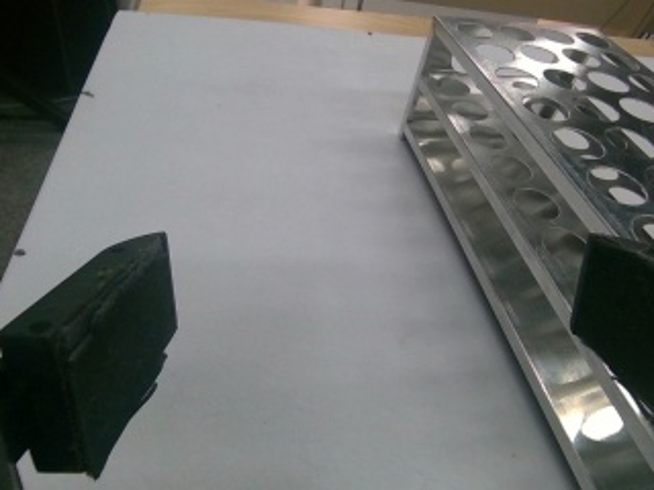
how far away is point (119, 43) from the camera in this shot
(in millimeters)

304 mm

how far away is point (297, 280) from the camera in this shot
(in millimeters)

189 mm

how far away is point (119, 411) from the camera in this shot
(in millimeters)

72 mm

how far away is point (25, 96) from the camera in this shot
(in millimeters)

1140 mm

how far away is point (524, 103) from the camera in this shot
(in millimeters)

173 mm

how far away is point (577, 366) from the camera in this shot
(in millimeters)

155 mm

